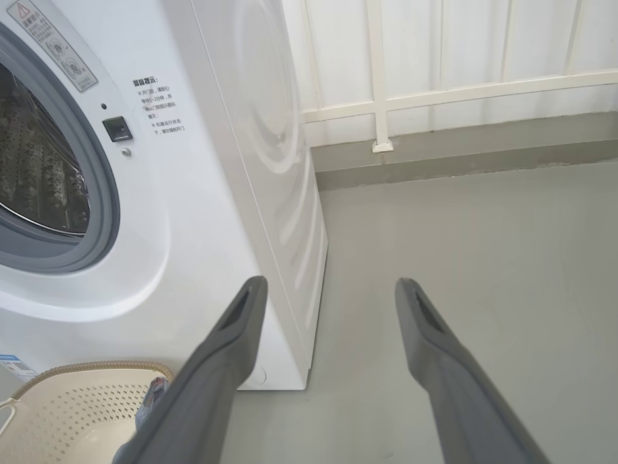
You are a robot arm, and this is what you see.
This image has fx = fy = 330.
Q1. Find how much deeper the white railing at pixel (496,88) is than point (483,300) in this image. Give it in centimetres. Just the number.
A1. 31

